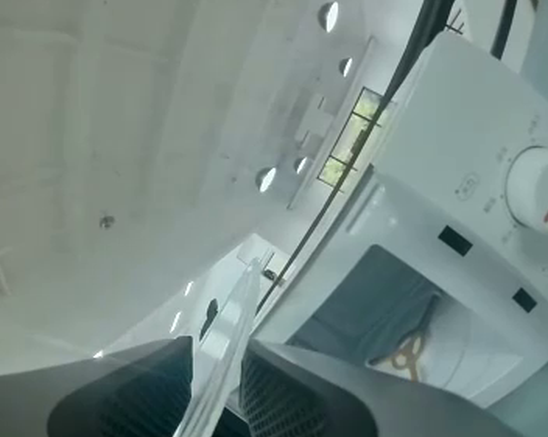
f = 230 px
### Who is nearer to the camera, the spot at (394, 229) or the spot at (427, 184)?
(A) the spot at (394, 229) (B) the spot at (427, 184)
B

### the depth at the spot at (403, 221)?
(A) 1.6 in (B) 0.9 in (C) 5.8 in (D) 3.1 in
C

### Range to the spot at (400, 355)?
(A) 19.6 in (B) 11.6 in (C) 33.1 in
B

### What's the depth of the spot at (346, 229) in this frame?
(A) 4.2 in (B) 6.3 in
B

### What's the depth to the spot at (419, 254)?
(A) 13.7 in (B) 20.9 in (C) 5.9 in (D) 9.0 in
C

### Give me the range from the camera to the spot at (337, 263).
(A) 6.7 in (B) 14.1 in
A

